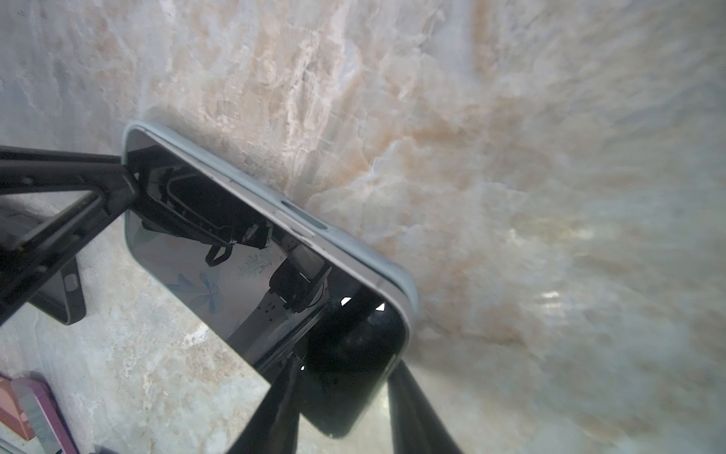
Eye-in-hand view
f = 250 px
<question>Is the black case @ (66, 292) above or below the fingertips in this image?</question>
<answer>above</answer>
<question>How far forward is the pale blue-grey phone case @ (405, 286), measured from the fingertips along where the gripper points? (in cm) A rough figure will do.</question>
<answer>about 1 cm</answer>
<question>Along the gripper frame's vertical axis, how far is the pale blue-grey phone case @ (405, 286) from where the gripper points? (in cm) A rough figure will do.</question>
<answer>up 3 cm</answer>
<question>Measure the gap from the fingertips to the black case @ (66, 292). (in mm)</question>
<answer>about 224 mm</answer>
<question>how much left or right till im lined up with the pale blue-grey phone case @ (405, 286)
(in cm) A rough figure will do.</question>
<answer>right 2 cm</answer>
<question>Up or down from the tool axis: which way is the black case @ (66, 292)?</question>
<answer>down</answer>
